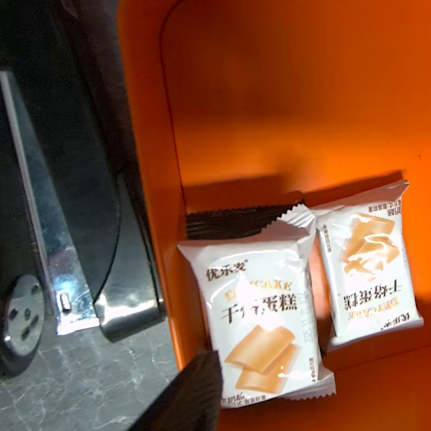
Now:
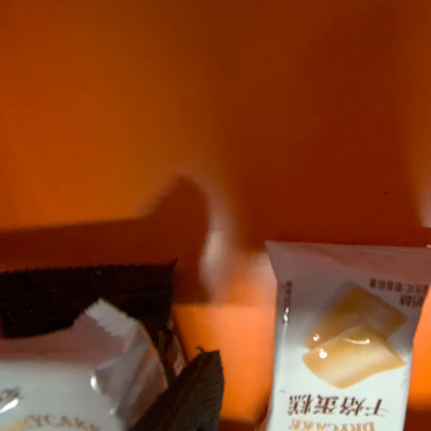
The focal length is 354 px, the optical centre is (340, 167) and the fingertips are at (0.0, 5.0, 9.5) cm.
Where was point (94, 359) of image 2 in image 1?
[295, 237]
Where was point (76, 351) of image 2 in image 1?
[282, 234]
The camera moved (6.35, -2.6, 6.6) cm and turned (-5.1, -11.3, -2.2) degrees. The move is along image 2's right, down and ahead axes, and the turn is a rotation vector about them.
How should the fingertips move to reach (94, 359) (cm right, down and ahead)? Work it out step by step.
In image 1: (295, 237)
Lens distortion: small
Without the rotation = (295, 237) rotated by (5.1, 11.3, 2.2) degrees = (363, 204)
Shift in x = 363 − 94 = 269 px
Pixels from centre = 363 − 340 = 23 px
Depth = (focal length × move right − pixels from centre × move ahead) / shift = (354 × 6.35 − 23 × 6.6) / 269 = (2247.9 − 151.8) / 269 = 2096.1 / 269 = 7.8 cm
Right of the camera ≈ -5.4 cm
Down from the camera ≈ 4.0 cm
Offset = (right, down, depth) − fingertips = (-5.4, 4.0, 7.8) − (0.0, 5.0, 9.5) = (-5.4, -1.0, -1.7) cm
Between the fingers? no
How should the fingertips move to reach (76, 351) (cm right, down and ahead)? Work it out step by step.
In image 1: (282, 234)
Lens distortion: small
Without the rotation = (282, 234) rotated by (5.1, 11.3, 2.2) degrees = (351, 200)
Shift in x = 351 − 76 = 275 px
Pixels from centre = 351 − 340 = 11 px
Depth = (focal length × move right − pixels from centre × move ahead) / shift = (354 × 6.35 − 11 × 6.6) / 275 = (2247.9 − 72.6) / 275 = 2175.3 / 275 = 7.9 cm
Right of the camera ≈ -5.9 cm
Down from the camera ≈ 3.9 cm
Offset = (right, down, depth) − fingertips = (-5.9, 3.9, 7.9) − (0.0, 5.0, 9.5) = (-5.9, -1.1, -1.6) cm
Between the fingers? no
